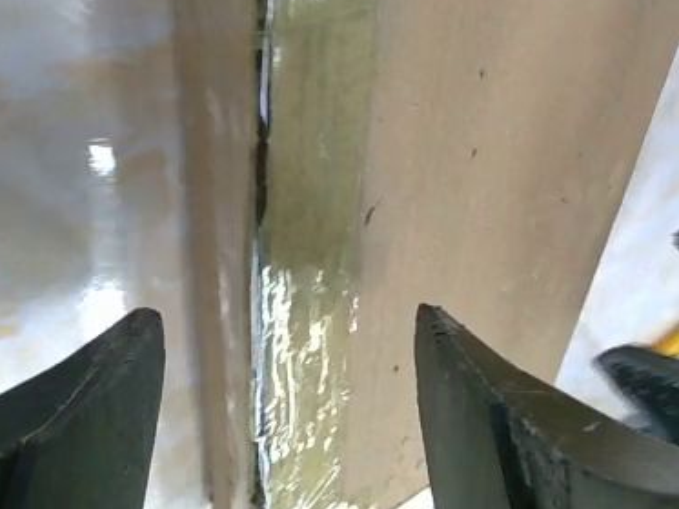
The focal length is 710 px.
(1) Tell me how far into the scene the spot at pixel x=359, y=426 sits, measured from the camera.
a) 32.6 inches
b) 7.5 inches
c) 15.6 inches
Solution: b
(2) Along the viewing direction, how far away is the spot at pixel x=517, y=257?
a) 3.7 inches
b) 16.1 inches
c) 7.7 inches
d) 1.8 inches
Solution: c
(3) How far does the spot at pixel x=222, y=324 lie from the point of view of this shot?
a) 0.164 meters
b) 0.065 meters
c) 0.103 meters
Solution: a
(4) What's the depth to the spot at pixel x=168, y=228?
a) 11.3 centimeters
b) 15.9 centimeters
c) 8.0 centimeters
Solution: b
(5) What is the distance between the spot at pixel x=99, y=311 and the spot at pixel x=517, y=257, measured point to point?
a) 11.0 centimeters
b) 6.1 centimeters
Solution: a
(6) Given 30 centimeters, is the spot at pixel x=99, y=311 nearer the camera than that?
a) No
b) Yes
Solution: b
